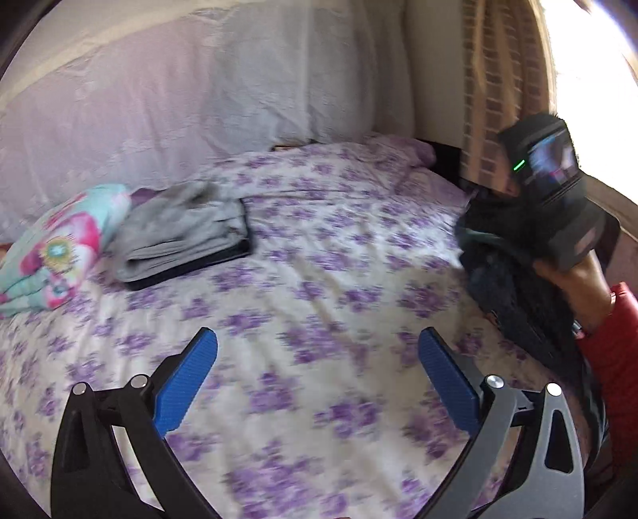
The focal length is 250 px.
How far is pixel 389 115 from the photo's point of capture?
741mm

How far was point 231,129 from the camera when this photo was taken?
576 millimetres

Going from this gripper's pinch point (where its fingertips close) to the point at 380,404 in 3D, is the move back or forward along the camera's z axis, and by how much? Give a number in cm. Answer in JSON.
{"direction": "forward", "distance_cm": 5.8}

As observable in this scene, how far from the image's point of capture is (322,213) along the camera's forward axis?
53.8 centimetres

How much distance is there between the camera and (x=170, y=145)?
0.552 m

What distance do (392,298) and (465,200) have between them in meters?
0.474

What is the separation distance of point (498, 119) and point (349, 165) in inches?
18.19

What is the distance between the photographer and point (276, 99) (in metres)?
0.565

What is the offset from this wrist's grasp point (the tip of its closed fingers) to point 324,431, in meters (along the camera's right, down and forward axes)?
(0.007, 0.105, 0.038)

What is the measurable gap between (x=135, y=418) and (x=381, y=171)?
2.488 ft

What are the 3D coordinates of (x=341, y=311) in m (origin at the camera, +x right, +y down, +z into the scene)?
(0.031, 0.060, 0.295)

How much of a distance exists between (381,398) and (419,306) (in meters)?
0.141

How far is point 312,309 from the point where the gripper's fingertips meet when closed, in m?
0.169

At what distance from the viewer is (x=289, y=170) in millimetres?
617

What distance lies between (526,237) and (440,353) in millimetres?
163

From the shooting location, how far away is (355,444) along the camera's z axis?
0.157 meters

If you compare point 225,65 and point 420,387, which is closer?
point 420,387

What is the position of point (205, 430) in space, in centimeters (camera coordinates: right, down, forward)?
(-9.7, 14.7, 16.2)

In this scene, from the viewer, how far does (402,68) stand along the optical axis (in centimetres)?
66.0

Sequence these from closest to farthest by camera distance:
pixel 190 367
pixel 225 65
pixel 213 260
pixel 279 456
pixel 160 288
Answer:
1. pixel 190 367
2. pixel 279 456
3. pixel 160 288
4. pixel 213 260
5. pixel 225 65

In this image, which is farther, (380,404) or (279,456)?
(380,404)

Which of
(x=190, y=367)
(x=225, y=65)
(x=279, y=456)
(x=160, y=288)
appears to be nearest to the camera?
(x=190, y=367)

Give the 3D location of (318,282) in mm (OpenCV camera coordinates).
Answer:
(2, 28, 344)

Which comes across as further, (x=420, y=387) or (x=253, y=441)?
(x=420, y=387)

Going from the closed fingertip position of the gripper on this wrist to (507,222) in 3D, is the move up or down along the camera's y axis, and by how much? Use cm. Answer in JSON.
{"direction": "up", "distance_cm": 7.2}

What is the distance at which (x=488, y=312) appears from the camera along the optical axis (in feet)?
0.861

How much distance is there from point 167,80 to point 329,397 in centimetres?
79.6
